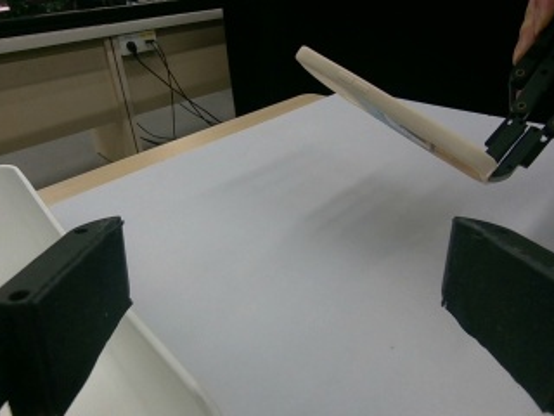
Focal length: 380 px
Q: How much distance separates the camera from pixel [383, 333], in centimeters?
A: Around 25 cm.
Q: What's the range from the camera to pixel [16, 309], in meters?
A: Around 0.06 m.
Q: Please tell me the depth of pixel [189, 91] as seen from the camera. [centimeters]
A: Around 185 cm.
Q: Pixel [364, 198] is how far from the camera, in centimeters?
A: Around 39 cm.
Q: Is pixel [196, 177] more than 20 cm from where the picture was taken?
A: Yes.
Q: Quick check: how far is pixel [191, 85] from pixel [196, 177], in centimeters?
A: Around 156 cm.
